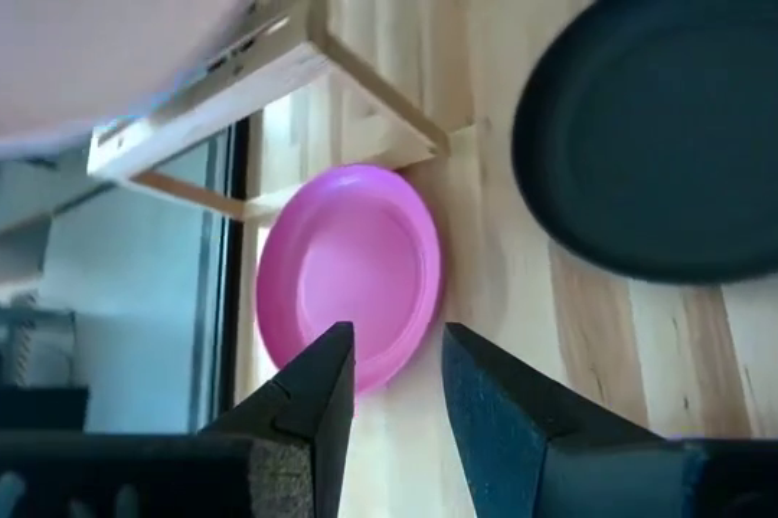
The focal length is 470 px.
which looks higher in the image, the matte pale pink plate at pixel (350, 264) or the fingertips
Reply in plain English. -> The matte pale pink plate at pixel (350, 264) is higher in the image.
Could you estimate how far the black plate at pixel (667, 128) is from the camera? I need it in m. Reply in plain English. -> The distance from the camera to the black plate at pixel (667, 128) is 0.28 metres.
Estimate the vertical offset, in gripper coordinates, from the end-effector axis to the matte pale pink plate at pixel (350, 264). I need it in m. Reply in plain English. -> In the gripper's frame, the vertical correction needed to align with the matte pale pink plate at pixel (350, 264) is 0.08 metres down.
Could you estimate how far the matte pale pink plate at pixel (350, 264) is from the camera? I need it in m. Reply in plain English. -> The distance from the camera to the matte pale pink plate at pixel (350, 264) is 0.41 metres.
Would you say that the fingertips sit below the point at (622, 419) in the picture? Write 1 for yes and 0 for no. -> 0.
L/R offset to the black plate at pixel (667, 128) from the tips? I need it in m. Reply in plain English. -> In the left-right direction, the black plate at pixel (667, 128) is displaced from the claw by 0.17 metres right.
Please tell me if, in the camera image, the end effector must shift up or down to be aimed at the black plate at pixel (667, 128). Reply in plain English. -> In the wrist camera frame, the gripper points at the black plate at pixel (667, 128) by going up.
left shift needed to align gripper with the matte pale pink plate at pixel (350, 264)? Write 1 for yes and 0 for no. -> 1
